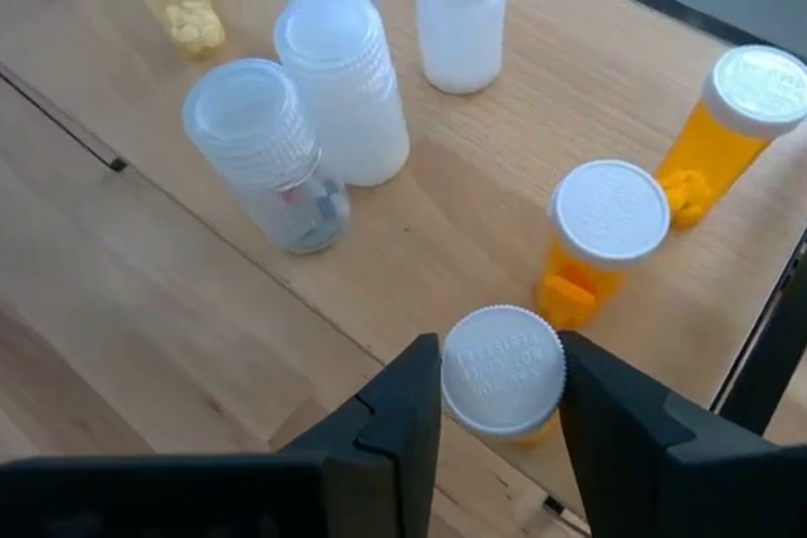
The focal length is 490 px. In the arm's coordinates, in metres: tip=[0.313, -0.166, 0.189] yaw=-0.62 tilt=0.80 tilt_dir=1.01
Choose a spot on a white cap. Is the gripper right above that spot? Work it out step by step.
White cap: pixel (502, 368)
Where the gripper would land: (503, 351)
Error right in the picture ≈ 0.000 m
Error up in the picture ≈ -0.006 m
Picture right, in the arm's axes = (cos(yaw), sin(yaw)) = (cos(-0.62), sin(-0.62)) = (0.814, -0.581)
Picture up, in the arm's axes = (-sin(yaw), cos(yaw)) = (0.581, 0.814)
Move = error right × picture right + error up × picture up = 0.000 × (0.814, -0.581) + (-0.006) × (0.581, 0.814) = (-0.003, -0.005) m
Target = tip + move = (0.313, -0.166) + (-0.003, -0.005) = (0.310, -0.171) m
Distance to move = √((-0.003)² + (-0.005)²) = 0.006 m
Lined up (within 0.02 m)? 0.006 < 0.02, so yes
